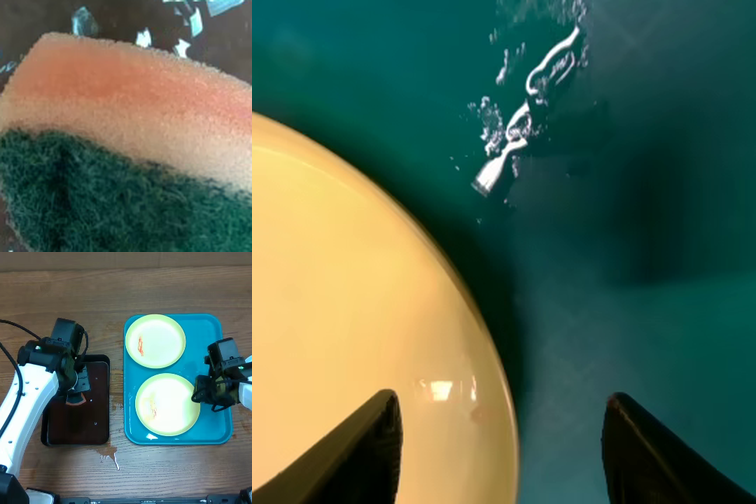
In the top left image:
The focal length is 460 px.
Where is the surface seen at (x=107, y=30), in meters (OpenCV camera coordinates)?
(-0.008, -0.041, 0.200)

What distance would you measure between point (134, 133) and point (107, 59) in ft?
0.043

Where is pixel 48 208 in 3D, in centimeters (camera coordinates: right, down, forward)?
(-1.1, 1.2, 6.5)

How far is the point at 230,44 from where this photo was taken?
0.660 ft

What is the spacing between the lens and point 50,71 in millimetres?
63

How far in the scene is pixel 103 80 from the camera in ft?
0.204

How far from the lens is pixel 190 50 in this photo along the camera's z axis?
0.662 feet

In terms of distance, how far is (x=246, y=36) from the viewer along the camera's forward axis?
0.200 meters

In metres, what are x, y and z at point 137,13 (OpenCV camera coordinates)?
(0.005, -0.047, 0.198)

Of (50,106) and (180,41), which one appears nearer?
(50,106)

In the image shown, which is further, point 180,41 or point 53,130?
point 180,41

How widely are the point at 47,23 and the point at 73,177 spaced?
149mm

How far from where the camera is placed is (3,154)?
62mm

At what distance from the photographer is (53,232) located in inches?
2.67

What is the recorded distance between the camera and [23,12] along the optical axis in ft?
0.647

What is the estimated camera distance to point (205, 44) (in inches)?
7.92

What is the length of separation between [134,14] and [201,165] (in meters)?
0.150

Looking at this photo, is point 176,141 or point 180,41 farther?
point 180,41

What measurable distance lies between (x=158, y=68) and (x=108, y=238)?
25 millimetres

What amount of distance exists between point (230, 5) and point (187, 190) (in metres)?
0.155
